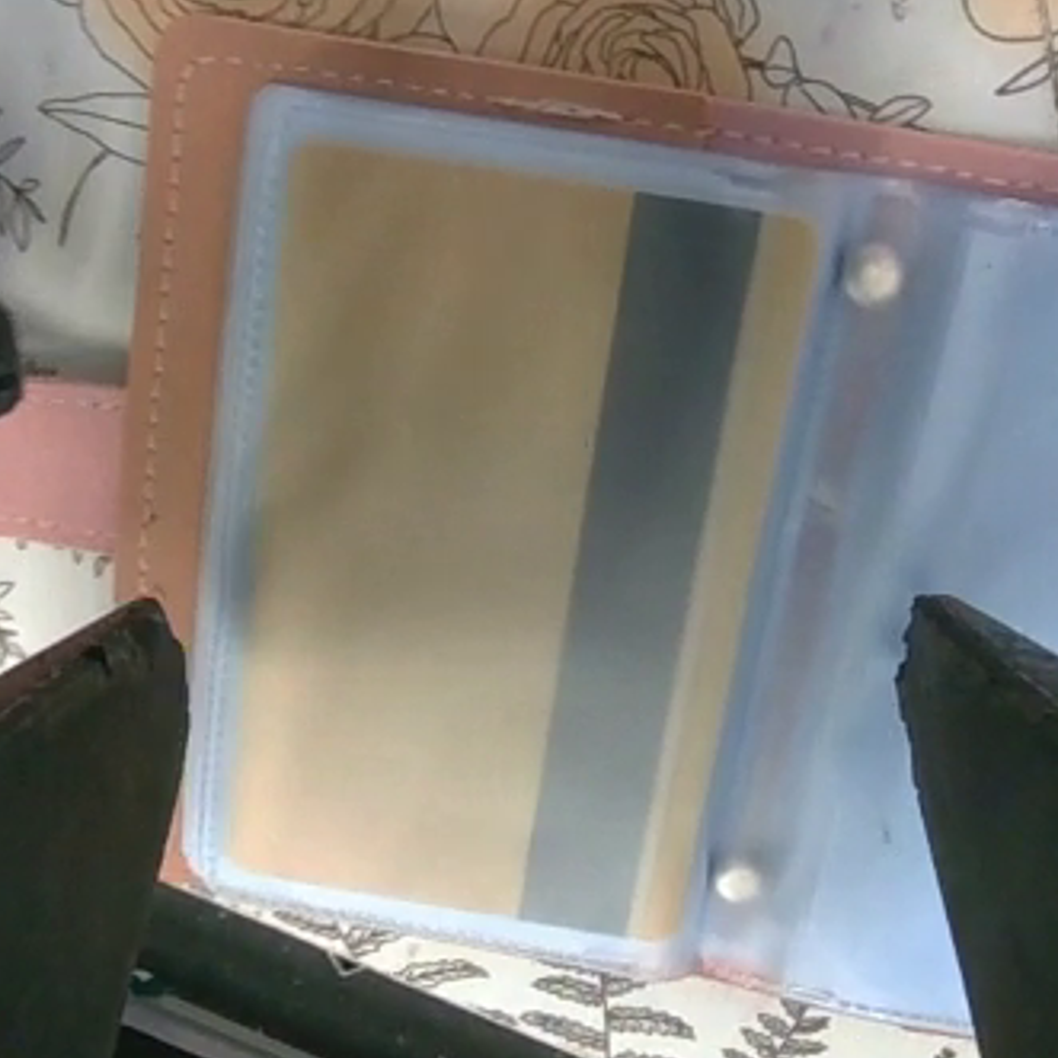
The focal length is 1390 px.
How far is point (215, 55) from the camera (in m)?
0.15
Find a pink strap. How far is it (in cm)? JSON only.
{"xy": [23, 477], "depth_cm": 16.3}
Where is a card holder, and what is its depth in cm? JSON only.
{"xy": [663, 401], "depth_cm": 14.7}
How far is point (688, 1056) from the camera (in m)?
0.18
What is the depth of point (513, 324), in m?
0.14
